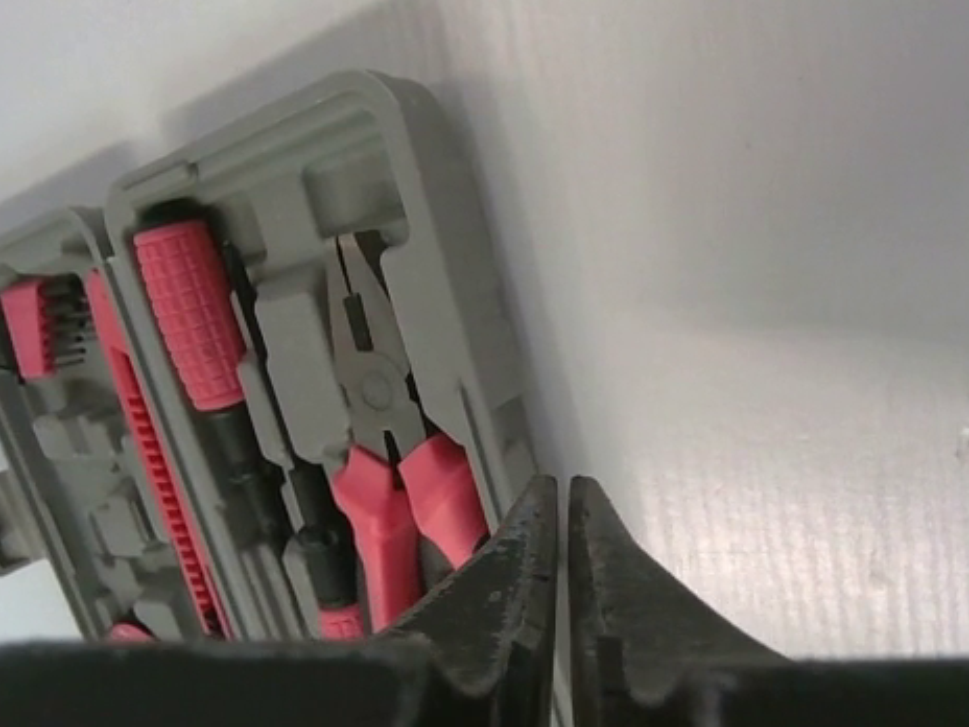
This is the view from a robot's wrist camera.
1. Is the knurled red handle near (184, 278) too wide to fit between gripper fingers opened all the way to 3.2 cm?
No.
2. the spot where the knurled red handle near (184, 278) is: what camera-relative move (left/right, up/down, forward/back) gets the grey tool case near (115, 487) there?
Right 6.4 cm, then up 6.7 cm, then back 7.9 cm.
